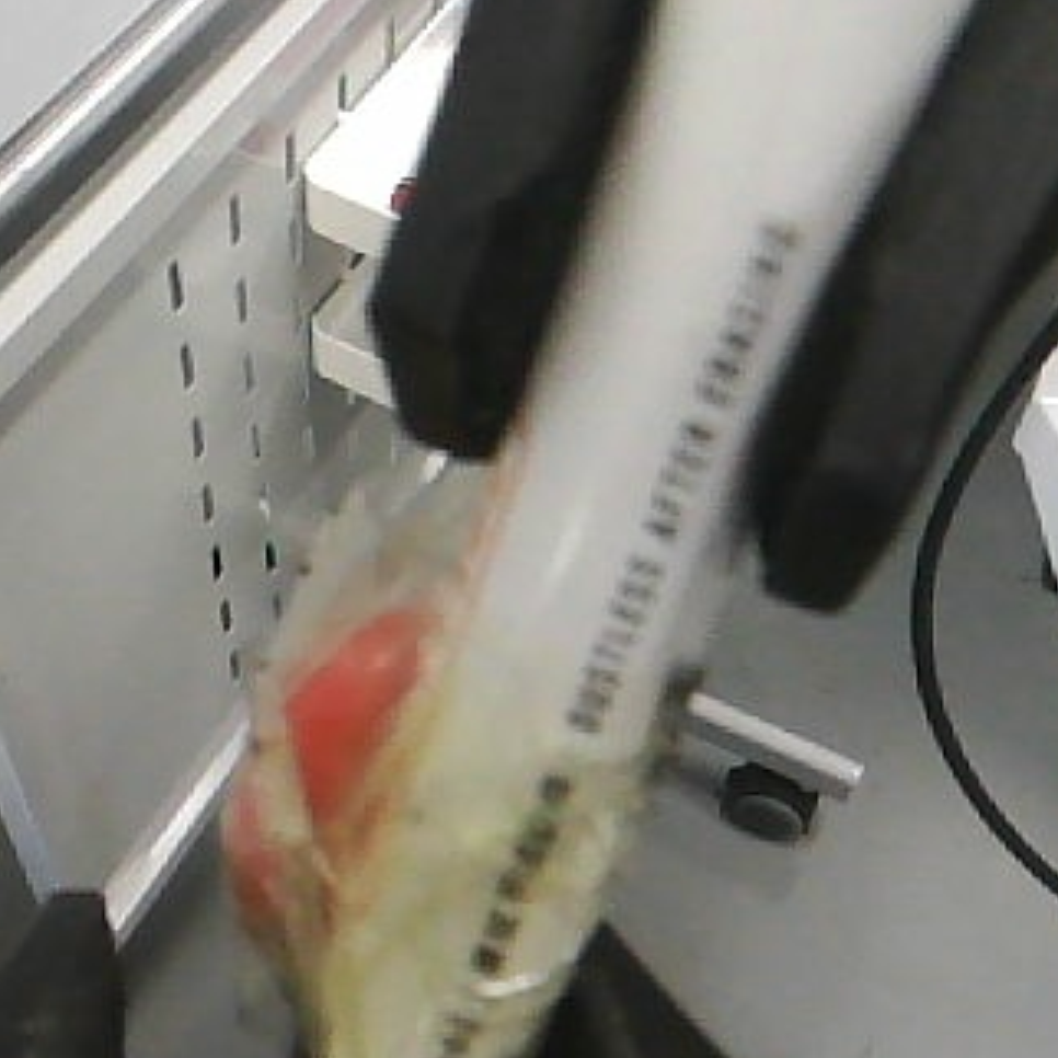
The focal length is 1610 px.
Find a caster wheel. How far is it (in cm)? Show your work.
Pixel: (760, 796)
Opposite edges: (723, 782), (811, 827)
Size in the image = √((811 - 723)² + (827 - 782)²) = 99 px
Physical size ≈ 7.1 cm
Depth = focal length × physical size / size in the image = 1610 × 7.1 / 99 = 115.5 cm
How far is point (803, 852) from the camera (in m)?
1.248
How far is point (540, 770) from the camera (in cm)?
9.0
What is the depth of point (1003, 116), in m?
0.075
